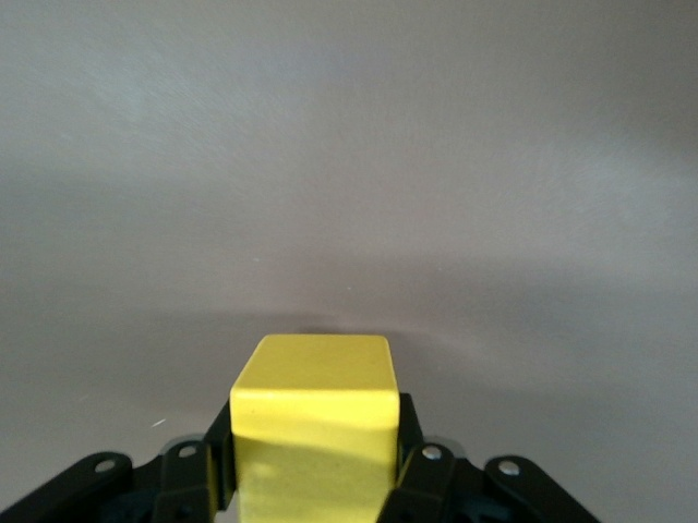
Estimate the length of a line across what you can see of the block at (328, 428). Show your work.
Actual size ≈ 4.9 cm
Edges: (231, 428), (398, 428)
Size in the image = 398 − 231 = 167 px
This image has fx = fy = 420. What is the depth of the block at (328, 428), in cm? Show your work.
Depth = focal length × actual size / size in the image = 420 × 4.9 / 167 = 12.3 cm
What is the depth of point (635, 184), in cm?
19.2
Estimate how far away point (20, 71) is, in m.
0.186
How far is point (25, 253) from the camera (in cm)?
20.0
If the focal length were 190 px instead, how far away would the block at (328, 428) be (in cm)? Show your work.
Depth = focal length × actual size / size in the image = 190 × 4.9 / 167 = 5.6 cm
